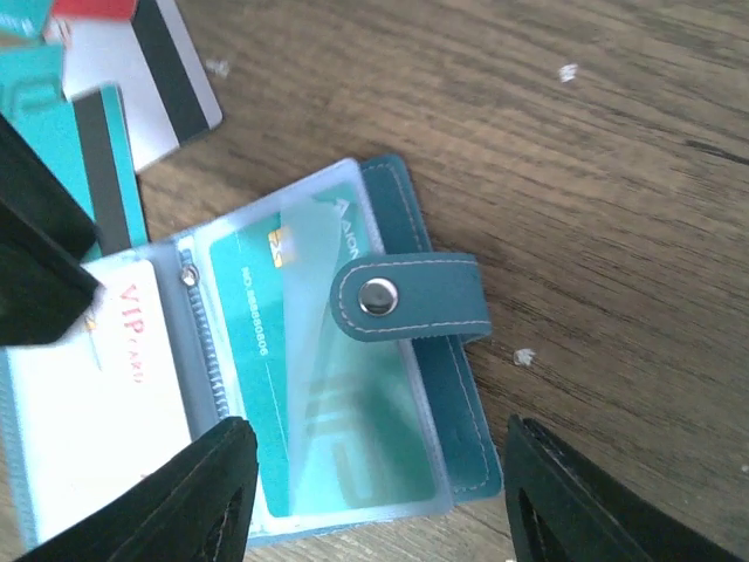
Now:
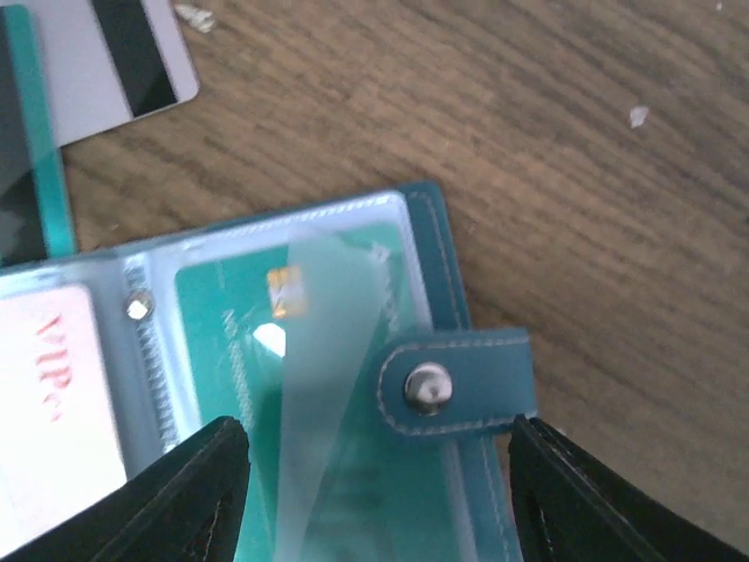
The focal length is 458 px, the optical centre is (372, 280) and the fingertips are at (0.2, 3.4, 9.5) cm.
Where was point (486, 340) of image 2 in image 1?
[428, 259]
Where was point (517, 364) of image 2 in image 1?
[461, 279]
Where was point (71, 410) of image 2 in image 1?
[145, 348]
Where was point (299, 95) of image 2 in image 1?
[292, 108]
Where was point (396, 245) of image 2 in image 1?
[353, 197]
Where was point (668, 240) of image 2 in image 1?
[611, 172]
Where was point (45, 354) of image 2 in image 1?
[126, 310]
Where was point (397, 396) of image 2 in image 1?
[353, 304]
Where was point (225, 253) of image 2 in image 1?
[239, 226]
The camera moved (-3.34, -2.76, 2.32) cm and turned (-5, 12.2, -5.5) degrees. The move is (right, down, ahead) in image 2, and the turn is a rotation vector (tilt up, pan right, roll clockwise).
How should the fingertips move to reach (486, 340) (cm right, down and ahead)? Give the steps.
Same point in image 1: (428, 259)
Lens distortion: small
Without the rotation = (428, 259) rotated by (5, -12.2, 5.5) degrees = (334, 220)
Parallax in x = 334 - 486 = -152 px
Pixels from centre = 334 - 372 = -38 px
Depth = (focal length × move right - pixels from centre × move ahead) / parallax = (458 × (-3.34) - (-38) × 2.32) / (-152) = (-1529.72 - (-88.16)) / (-152) = -1441.56 / (-152) = 9.5 cm
Right of the camera = (x - centre x) × depth / focal length = (486 - 372) × 9.5 / 458 = 2.4 cm
Down from the camera = (y - centre y) × depth / focal length = (340 - 280) × 9.5 / 458 = 1.2 cm
From the fingertips = (right, down, depth) - fingertips = (2.4, 1.2, 9.5) - (0.2, 3.4, 9.5) = (2.2, -2.2, 0.0) cm
Is that point where the fingertips would close? no
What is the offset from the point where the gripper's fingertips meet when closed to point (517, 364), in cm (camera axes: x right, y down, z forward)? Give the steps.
Same point in image 1: (461, 279)
Lens distortion: small
Without the rotation = (461, 279) rotated by (5, -12.2, 5.5) degrees = (364, 243)
Parallax in x = 364 - 517 = -153 px
Pixels from centre = 364 - 372 = -8 px
Depth = (focal length × move right - pixels from centre × move ahead) / parallax = (458 × (-3.34) - (-8) × 2.32) / (-153) = (-1529.72 - (-18.56)) / (-153) = -1511.16 / (-153) = 9.9 cm
Right of the camera = (x - centre x) × depth / focal length = (517 - 372) × 9.9 / 458 = 3.1 cm
Down from the camera = (y - centre y) × depth / focal length = (364 - 280) × 9.9 / 458 = 1.8 cm
From the fingertips = (right, down, depth) - fingertips = (3.1, 1.8, 9.9) - (0.2, 3.4, 9.5) = (2.9, -1.6, 0.4) cm
Is that point where the fingertips would close? maybe
